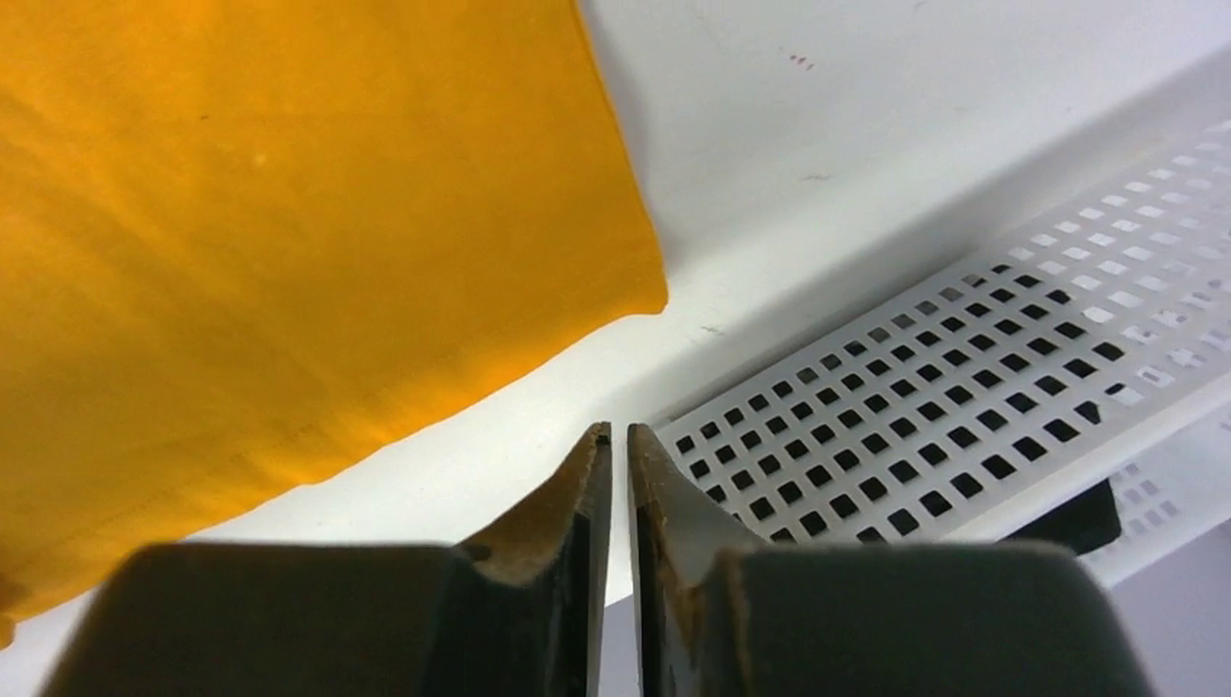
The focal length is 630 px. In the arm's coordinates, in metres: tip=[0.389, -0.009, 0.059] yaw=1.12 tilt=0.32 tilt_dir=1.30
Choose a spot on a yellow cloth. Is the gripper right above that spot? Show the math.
Yellow cloth: at (322, 217)
Going straight down, the gripper lands at: (558, 284)
Error right in the image ≈ -0.055 m
Error up in the image ≈ 0.037 m
Image right, in the arm's axes = (cos(yaw), sin(yaw)) = (cos(1.12), sin(1.12)) = (0.436, 0.900)
Image up, in the arm's axes = (-sin(yaw), cos(yaw)) = (-0.900, 0.436)
Move = error right × image right + error up × image up = -0.055 × (0.436, 0.900) + 0.037 × (-0.900, 0.436) = (-0.057, -0.033) m
Goal = tip + move = (0.389, -0.009) + (-0.057, -0.033) = (0.332, -0.042) m
Length of the move = √((-0.057)² + (-0.033)²) = 0.066 m
Lined up (within 0.02 m)? 0.066 ≥ 0.02, so no
